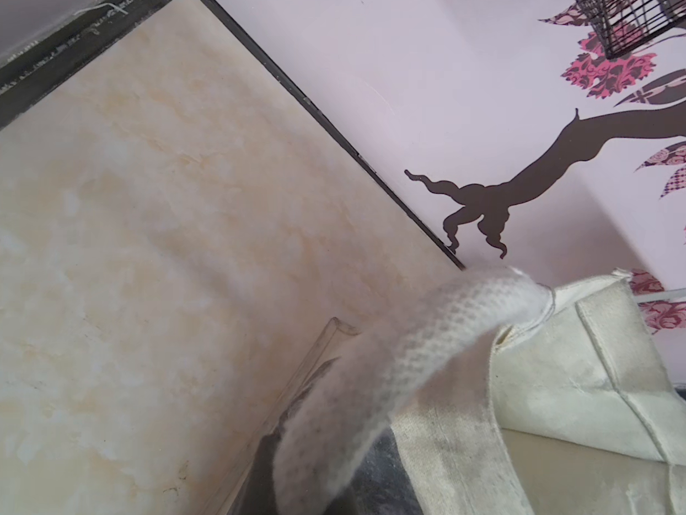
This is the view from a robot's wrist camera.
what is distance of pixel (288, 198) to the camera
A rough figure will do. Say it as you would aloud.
four hundred eighty-three millimetres

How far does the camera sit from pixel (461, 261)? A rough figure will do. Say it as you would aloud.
seven hundred seventy-one millimetres

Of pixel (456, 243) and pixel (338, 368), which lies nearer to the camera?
pixel (338, 368)

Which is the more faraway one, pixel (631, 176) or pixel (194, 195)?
pixel (631, 176)

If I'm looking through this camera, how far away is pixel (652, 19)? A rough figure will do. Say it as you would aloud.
four hundred thirty-two millimetres

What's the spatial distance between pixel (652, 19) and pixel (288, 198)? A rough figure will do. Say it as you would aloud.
four hundred twenty-nine millimetres

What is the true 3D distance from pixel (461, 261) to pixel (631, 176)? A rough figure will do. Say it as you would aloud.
two hundred eighty-two millimetres

